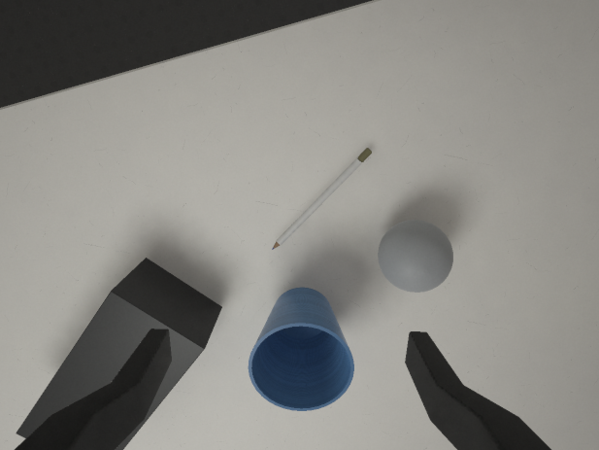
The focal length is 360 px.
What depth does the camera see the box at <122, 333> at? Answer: 32 centimetres
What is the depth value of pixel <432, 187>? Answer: 35 centimetres
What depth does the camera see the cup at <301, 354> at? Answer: 38 centimetres
